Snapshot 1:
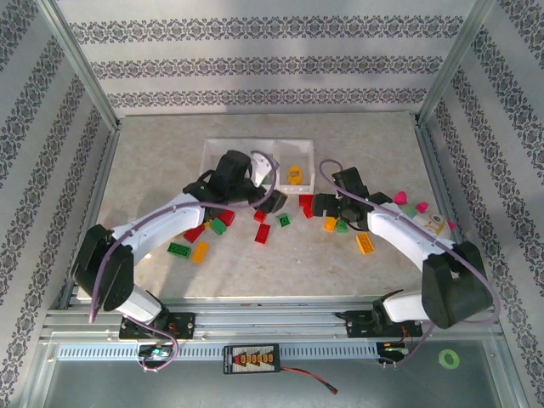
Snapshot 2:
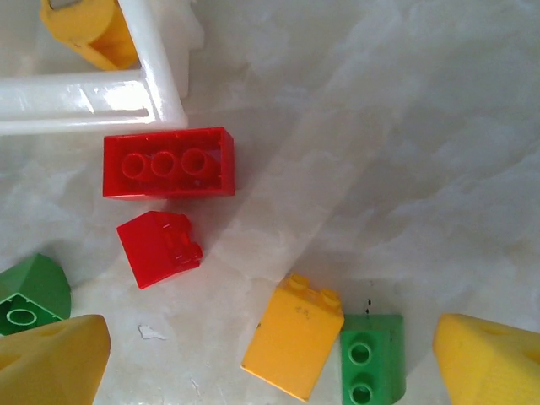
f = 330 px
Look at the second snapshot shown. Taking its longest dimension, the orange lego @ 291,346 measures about 4.4 centimeters.
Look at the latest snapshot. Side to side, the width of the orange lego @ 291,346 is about 3.1 centimeters.
